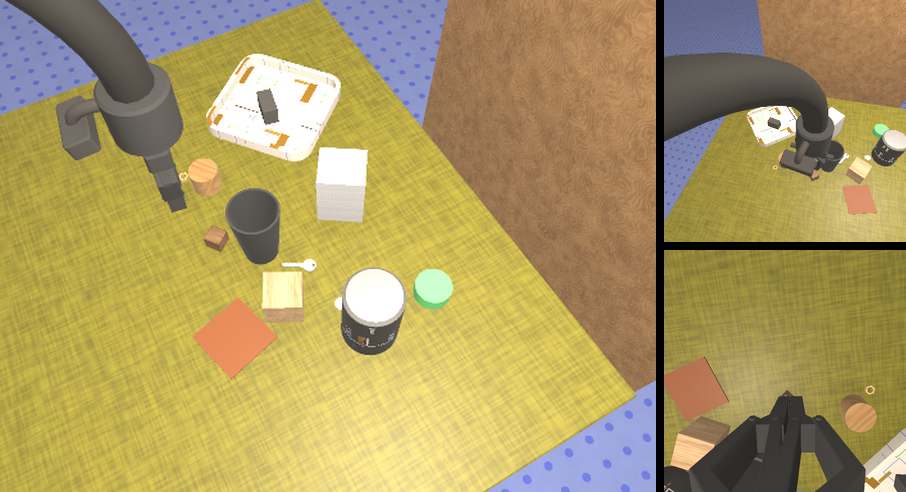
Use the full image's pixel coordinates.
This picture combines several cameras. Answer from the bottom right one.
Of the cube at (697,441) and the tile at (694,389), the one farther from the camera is the tile.
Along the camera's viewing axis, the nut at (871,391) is 23.9 centimetres out.
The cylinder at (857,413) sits 21.3 centimetres from the camera.
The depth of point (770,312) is 23.8 centimetres.
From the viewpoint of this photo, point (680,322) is 25.5 centimetres away.
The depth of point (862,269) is 21.3 centimetres.
